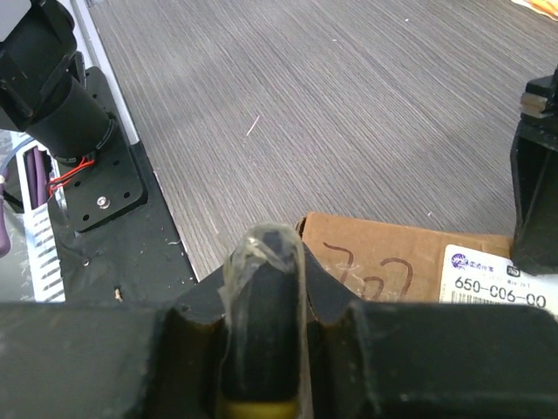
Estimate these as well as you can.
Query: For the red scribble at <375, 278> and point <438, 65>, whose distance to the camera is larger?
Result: That would be point <438, 65>.
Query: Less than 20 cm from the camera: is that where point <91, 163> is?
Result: no
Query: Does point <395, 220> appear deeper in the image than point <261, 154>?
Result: no
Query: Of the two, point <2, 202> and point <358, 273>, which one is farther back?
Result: My answer is point <2, 202>.
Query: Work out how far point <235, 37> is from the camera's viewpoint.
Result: Approximately 37.1 cm.
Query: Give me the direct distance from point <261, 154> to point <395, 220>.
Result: I get 12.6 cm.
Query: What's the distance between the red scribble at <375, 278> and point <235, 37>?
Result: It comes to 31.3 cm.
